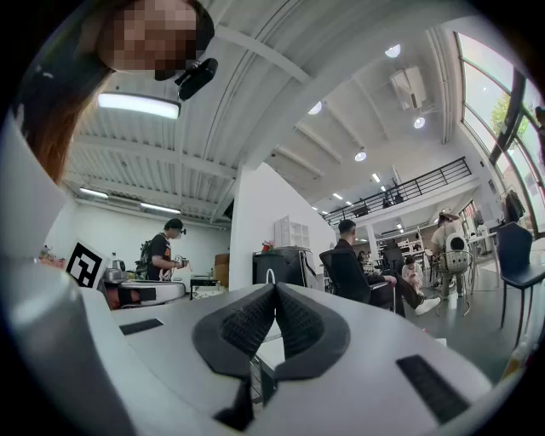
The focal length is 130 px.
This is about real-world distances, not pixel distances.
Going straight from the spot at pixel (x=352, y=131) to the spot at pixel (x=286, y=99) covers 530.6 centimeters.
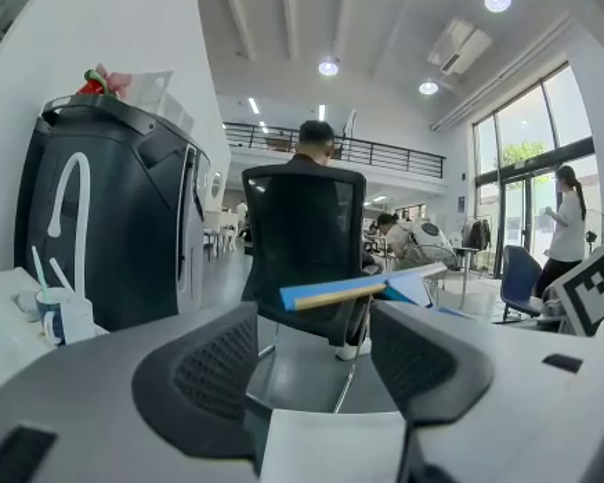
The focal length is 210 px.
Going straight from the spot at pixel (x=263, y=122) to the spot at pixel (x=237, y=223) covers 395.0 centimeters.
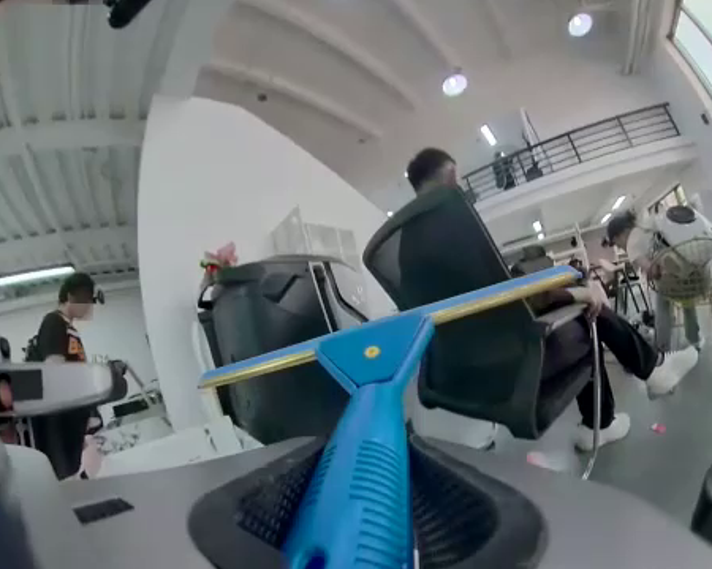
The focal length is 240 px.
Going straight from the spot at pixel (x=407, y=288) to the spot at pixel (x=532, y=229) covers 703.8 centimeters.
